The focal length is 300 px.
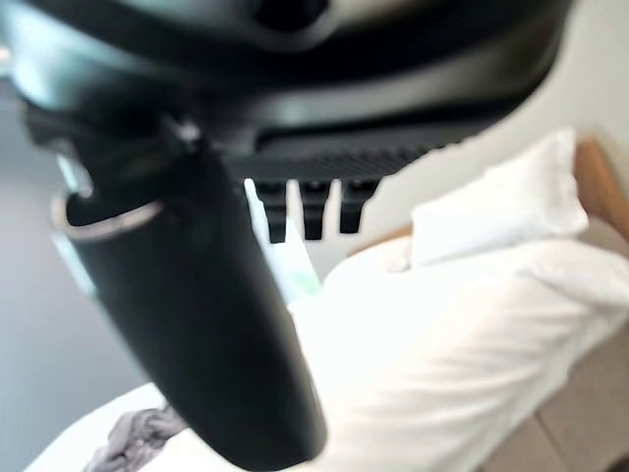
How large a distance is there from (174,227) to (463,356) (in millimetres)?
568

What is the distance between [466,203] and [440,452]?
93.3cm

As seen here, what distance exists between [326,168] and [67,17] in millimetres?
54

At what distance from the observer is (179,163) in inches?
2.38

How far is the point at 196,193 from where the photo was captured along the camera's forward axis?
0.06 meters

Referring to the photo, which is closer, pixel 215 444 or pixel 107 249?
pixel 107 249

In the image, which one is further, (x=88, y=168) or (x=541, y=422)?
(x=541, y=422)

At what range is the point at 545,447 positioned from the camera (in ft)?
1.76

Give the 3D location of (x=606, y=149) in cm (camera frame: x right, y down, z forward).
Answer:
(101.4, -32.9, 100.3)

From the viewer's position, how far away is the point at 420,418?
1.456 ft

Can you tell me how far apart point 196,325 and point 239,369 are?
0.02 metres

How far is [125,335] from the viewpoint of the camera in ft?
0.23

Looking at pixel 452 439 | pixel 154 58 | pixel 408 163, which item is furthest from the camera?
pixel 452 439

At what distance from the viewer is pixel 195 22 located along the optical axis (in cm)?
4.7

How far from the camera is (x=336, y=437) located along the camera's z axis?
0.41 meters

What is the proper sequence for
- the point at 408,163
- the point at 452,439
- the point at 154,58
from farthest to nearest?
the point at 452,439 → the point at 408,163 → the point at 154,58

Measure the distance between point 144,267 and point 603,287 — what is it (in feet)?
2.77

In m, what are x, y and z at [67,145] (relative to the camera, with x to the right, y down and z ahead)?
(-0.046, -0.019, 0.057)

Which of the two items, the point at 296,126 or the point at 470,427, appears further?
the point at 470,427

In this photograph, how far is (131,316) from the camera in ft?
0.22

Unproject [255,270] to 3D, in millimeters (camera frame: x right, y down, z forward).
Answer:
(-14, 6, 73)

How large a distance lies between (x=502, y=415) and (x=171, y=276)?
0.65 m

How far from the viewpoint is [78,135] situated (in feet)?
0.18
